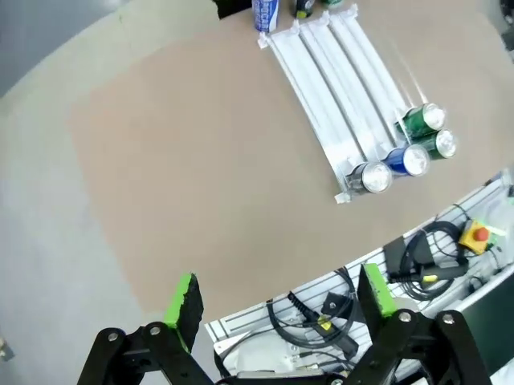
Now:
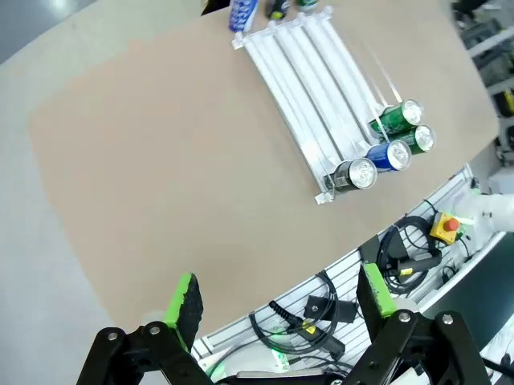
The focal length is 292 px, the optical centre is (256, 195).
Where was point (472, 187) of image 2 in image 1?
[509, 195]
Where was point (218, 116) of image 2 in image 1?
[242, 115]
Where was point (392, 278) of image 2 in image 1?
[415, 284]
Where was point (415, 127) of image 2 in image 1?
[437, 131]
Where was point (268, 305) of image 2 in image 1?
[287, 296]
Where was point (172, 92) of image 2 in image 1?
[200, 91]
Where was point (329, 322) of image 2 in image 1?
[345, 321]
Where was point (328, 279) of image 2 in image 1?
[348, 278]
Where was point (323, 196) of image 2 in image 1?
[342, 196]
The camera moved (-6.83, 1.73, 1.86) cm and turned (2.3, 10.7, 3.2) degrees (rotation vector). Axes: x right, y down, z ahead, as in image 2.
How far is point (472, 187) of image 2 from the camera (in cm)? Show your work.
In image 1: (509, 195)
Lens distortion: too large to triangulate
Estimated depth ≈ 80.8 cm
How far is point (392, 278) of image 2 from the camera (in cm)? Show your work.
In image 1: (415, 284)
Lens distortion: too large to triangulate
Estimated depth ≈ 75.1 cm
